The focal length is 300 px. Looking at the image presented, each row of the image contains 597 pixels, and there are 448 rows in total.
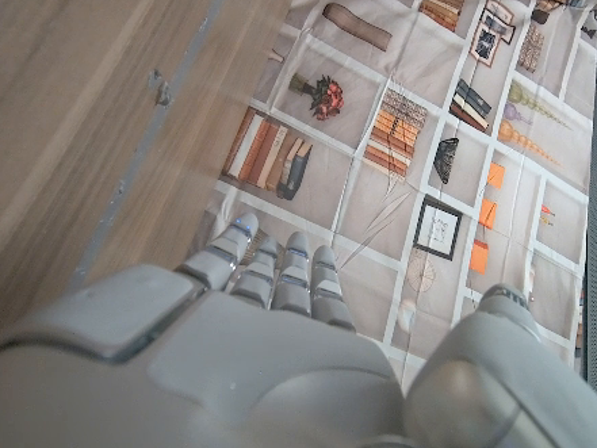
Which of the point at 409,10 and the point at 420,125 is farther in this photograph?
the point at 409,10

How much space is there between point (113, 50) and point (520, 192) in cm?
78.7

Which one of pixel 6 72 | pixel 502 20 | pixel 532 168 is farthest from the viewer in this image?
pixel 502 20

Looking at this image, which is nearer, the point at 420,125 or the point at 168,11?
the point at 168,11

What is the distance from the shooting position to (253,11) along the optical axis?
0.448 metres

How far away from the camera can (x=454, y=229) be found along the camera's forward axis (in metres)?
0.614

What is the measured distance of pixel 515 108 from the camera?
71.4 centimetres

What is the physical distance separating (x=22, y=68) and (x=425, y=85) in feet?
2.349

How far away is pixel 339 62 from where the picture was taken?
661 millimetres

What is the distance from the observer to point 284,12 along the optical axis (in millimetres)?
654

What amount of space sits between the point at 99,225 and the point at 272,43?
520mm

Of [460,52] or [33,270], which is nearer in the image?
[33,270]

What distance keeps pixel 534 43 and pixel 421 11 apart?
0.344m

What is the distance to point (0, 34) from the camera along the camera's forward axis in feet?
0.454

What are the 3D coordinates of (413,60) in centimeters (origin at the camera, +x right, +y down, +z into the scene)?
(27.1, -35.2, 69.5)

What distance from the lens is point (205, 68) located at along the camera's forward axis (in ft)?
1.119

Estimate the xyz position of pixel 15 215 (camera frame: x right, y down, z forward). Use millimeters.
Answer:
(-141, -3, 171)

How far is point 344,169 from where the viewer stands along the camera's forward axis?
0.606 meters

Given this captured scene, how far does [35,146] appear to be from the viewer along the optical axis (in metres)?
0.170

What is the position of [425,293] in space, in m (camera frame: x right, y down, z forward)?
(0.257, 0.129, 0.572)

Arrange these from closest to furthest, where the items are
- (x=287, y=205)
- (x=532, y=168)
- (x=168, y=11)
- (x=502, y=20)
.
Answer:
1. (x=168, y=11)
2. (x=287, y=205)
3. (x=532, y=168)
4. (x=502, y=20)

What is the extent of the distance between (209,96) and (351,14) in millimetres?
487

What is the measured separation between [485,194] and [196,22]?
2.078 feet
